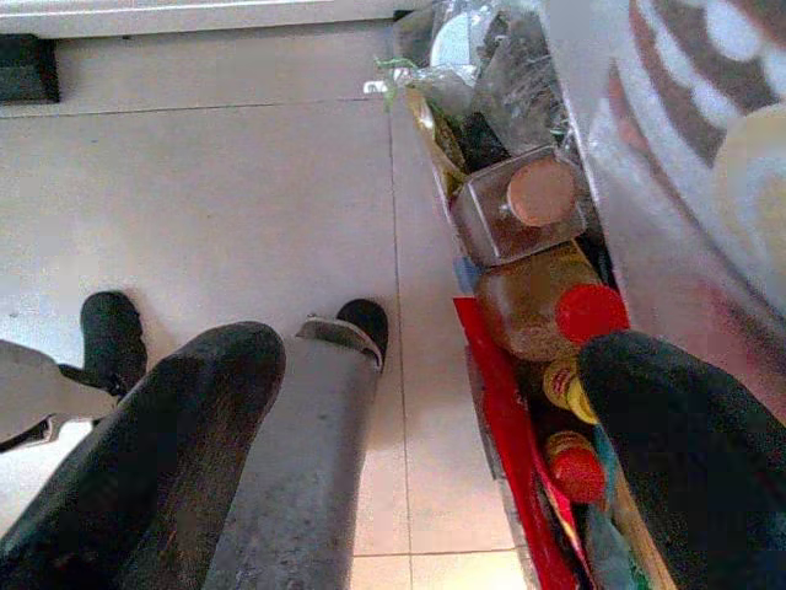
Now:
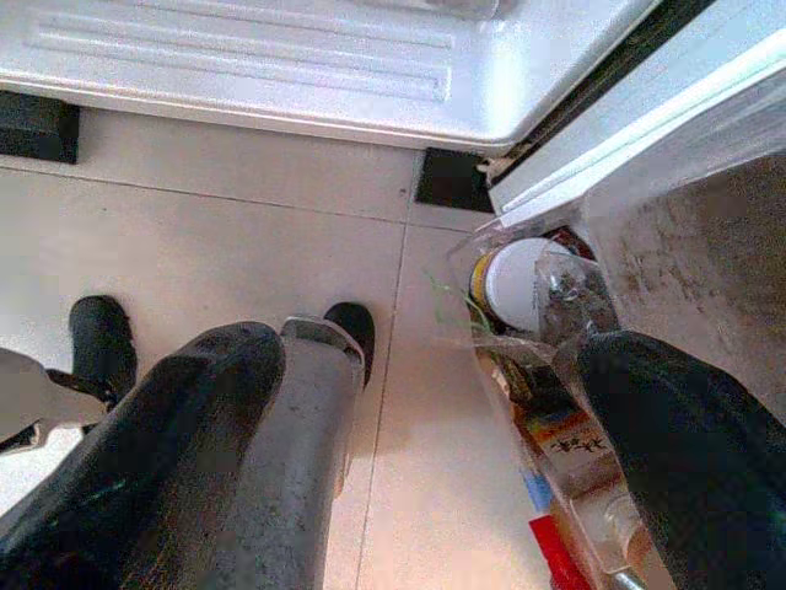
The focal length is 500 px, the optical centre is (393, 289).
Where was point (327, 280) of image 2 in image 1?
[321, 168]
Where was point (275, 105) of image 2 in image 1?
out of view
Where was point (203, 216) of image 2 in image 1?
[191, 129]
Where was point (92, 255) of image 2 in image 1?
[92, 187]
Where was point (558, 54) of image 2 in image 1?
out of view
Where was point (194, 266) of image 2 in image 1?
[191, 178]
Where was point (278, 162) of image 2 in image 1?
[253, 61]
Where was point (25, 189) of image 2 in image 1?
[17, 136]
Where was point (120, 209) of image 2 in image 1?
[111, 137]
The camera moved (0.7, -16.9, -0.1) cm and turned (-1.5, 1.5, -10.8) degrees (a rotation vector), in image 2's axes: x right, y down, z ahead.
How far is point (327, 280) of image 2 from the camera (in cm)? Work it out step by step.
In image 1: (321, 168)
Lens distortion: small
With the camera's turn undone = (321, 168) rotated by (1.5, -1.5, 10.8) degrees = (333, 141)
Disparity in y = 141 − 280 = -139 px
Pixels from centre = 141 − 289 = -148 px
Depth = (focal length × move down − pixels from centre × move ahead) ÷ disparity = (500 × (-16.9) − (-148) × (-0.1)) ÷ (-139) = (-8450 − 14.8) ÷ (-139) = -8464.8 ÷ (-139) = 60.9 cm
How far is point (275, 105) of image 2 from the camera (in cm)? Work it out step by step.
In image 1: out of view, so can't triangulate
Depth by eye ≈ 50.5 cm
